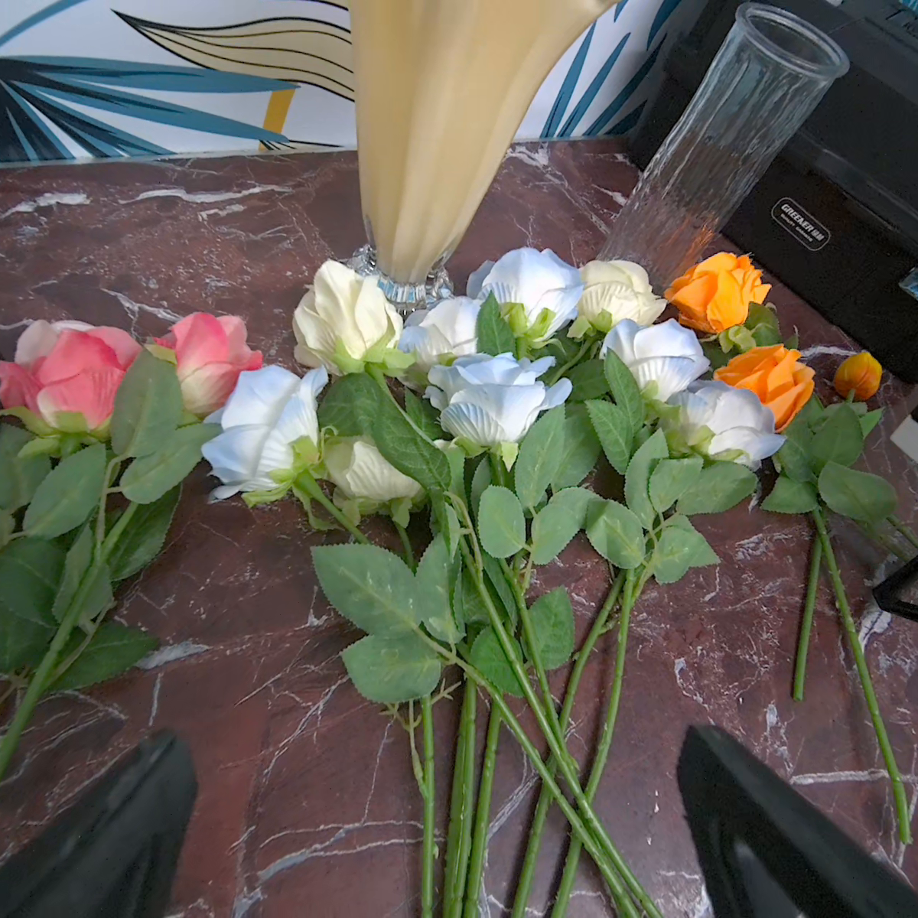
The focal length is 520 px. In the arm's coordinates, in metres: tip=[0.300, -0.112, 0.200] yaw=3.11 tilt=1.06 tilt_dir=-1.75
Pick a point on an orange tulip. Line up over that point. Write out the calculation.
Orange tulip: pixel (766, 371)
Where the gripper would land: (337, 787)
Error right in the picture ≈ 0.285 m
Error up in the picture ≈ 0.247 m
Picture right, in the arm's axes = (cos(yaw), sin(yaw)) = (cos(3.11), sin(3.11)) = (-1.000, 0.032)
Picture up, in the arm's axes = (-sin(yaw), cos(yaw)) = (-0.032, -1.000)
Move = error right * picture right + error up * picture up = 0.285 * (-1.000, 0.032) + 0.247 * (-0.032, -1.000) = (-0.293, -0.238) m
New position = tip + move = (0.300, -0.112) + (-0.293, -0.238) = (0.007, -0.350) m
Distance to move = sqrt((-0.293)^2 + (-0.238)^2) = 0.377 m
Lined up before the move (within 0.02 m)? 0.377 >= 0.02, so no
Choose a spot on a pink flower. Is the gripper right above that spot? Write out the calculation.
Pink flower: pixel (209, 339)
Where the gripper would land: (337, 787)
Error right in the picture ≈ -0.099 m
Error up in the picture ≈ 0.208 m
Picture right, in the arm's axes = (cos(yaw), sin(yaw)) = (cos(3.11), sin(3.11)) = (-1.000, 0.032)
Picture up, in the arm's axes = (-sin(yaw), cos(yaw)) = (-0.032, -1.000)
Move = error right * picture right + error up * picture up = -0.099 * (-1.000, 0.032) + 0.208 * (-0.032, -1.000) = (0.092, -0.211) m
New position = tip + move = (0.300, -0.112) + (0.092, -0.211) = (0.392, -0.323) m
Distance to move = sqrt(0.092^2 + (-0.211)^2) = 0.230 m
Lined up (within 0.02 m)? 0.230 >= 0.02, so no
